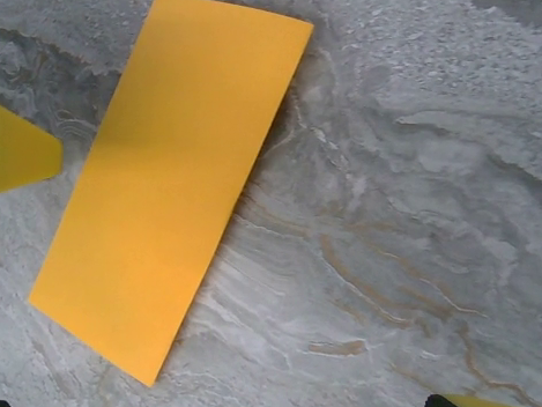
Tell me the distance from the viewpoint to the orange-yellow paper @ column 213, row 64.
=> 235 mm
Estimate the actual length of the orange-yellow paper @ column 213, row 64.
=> 197 mm
